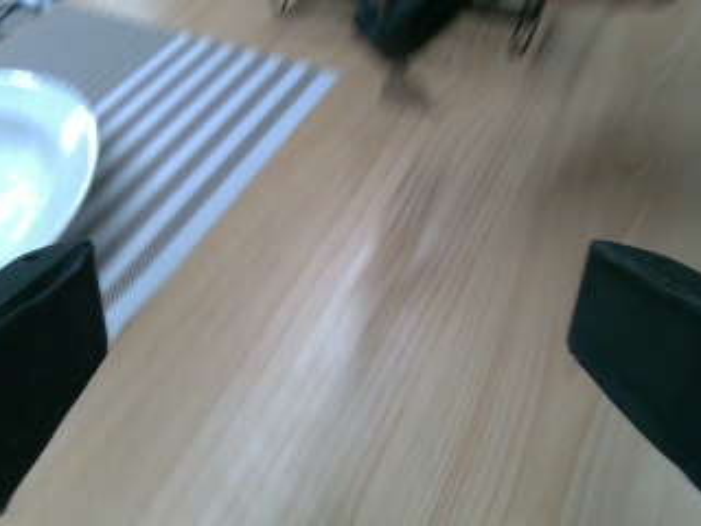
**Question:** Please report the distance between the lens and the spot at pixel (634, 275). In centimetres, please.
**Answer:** Around 7.7 cm

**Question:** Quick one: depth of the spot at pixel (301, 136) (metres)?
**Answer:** Around 0.302 m

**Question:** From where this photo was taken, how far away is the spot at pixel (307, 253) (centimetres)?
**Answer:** Around 25.2 cm

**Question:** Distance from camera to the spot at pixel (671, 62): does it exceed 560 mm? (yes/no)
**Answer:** No

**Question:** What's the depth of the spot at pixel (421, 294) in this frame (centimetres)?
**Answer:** Around 23.5 cm

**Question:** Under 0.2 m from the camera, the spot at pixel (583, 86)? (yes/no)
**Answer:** No

